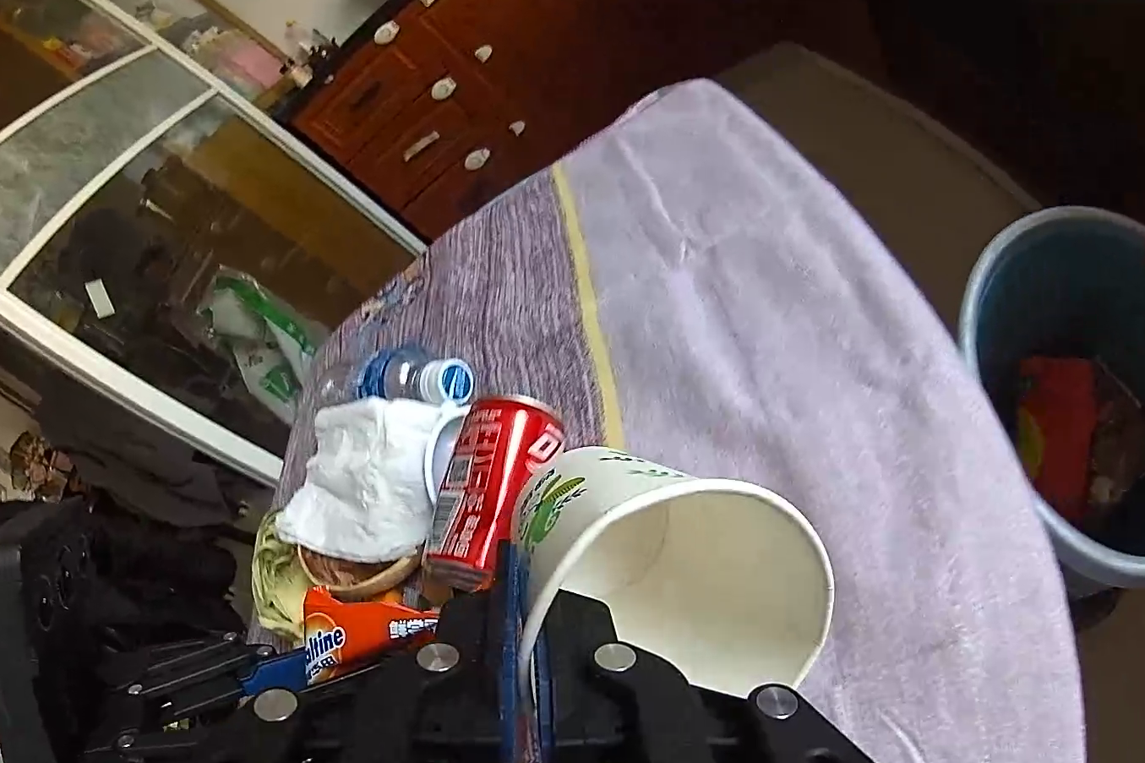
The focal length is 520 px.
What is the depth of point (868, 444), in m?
0.178
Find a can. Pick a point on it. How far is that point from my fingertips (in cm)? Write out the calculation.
Where the fingertips would meet: pixel (526, 570), depth ≈ 12.9 cm
Can: pixel (512, 436), depth ≈ 25.4 cm
Forward = object depth − fingertip depth = 25.4 − 12.9 = 12.5 cm
Right of the fingertips ≈ -0.6 cm
Down from the fingertips ≈ -3.2 cm
Total distance = √(forward² + right² + down²) = √(12.5² + (-0.6)² + (-3.2)²) = 12.9 cm
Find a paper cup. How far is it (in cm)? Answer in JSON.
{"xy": [714, 577], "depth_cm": 13.5}
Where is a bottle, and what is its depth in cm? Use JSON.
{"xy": [409, 372], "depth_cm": 35.2}
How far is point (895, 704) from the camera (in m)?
0.126
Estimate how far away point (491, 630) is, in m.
0.089
